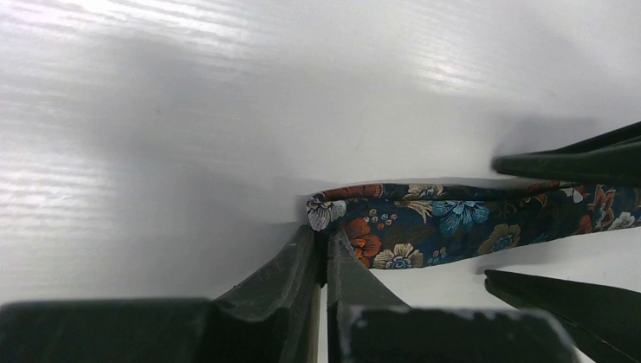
Query: So how far is the spot at pixel (379,29) from the spot at pixel (154,121), in inches? Reply in plain English.
Result: approx 3.4 in
Query: How much distance separates the camera from the spot at pixel (288,272), in inches? Reply in plain English.
Result: It's roughly 3.7 in from the lens.
Query: I want to know how far the spot at pixel (154,121) is from the camera. I need it in inches. Reply in plain English.
Result: 4.7 in, roughly.
Query: Work out how far the spot at pixel (264,243) is from the camera's viewpoint. I need it in inches. Reply in plain English.
Result: I'd say 5.7 in.
